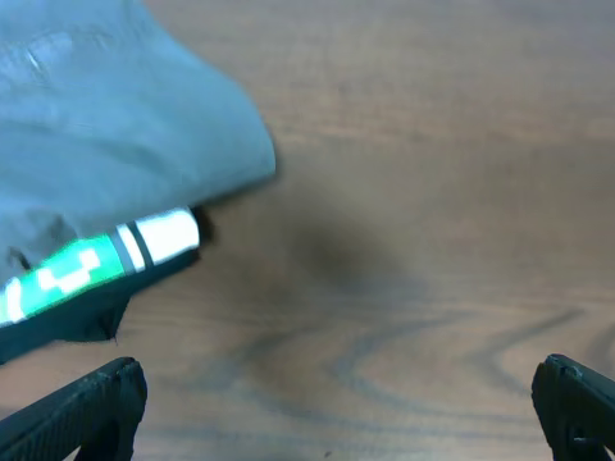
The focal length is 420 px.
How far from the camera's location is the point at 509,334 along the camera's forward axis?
323 millimetres

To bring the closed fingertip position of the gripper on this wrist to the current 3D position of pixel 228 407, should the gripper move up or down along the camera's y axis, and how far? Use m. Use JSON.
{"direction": "down", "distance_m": 0.093}

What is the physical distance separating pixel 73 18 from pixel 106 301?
0.204 meters

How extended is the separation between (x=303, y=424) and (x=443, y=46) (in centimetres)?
42.8

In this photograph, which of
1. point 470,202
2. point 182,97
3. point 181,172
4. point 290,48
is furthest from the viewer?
point 290,48

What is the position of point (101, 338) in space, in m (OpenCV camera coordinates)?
(-0.151, 0.080, 0.319)

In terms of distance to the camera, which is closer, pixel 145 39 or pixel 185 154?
pixel 185 154

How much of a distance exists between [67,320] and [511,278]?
34.1 centimetres

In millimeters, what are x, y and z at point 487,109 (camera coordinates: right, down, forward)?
(193, -130, 431)

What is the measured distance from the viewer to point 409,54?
1.534 ft

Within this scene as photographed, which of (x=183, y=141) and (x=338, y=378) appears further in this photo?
(x=338, y=378)

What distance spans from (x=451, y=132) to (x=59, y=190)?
13.55 inches

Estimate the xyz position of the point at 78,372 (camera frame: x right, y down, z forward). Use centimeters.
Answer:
(-16.6, 10.3, 31.5)

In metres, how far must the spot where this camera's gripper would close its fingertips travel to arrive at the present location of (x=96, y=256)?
0.219

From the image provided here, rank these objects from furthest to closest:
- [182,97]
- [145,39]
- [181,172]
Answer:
[145,39] > [182,97] > [181,172]

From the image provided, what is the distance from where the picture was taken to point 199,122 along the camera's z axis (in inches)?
11.51

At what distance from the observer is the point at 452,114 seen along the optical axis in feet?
1.402

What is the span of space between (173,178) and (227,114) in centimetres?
6.8

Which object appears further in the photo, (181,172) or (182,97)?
(182,97)

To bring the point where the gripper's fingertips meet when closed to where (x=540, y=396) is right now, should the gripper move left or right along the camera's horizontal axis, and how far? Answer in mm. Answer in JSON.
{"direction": "right", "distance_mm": 46}

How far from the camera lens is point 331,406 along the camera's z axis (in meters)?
0.302

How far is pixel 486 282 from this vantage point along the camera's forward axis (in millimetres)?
344

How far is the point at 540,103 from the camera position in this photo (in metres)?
0.435

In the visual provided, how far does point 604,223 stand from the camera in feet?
1.210

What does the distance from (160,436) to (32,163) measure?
0.637 feet

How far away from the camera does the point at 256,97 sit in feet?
1.431

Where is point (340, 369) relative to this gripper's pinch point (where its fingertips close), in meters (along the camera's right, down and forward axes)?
(0.018, 0.071, 0.219)
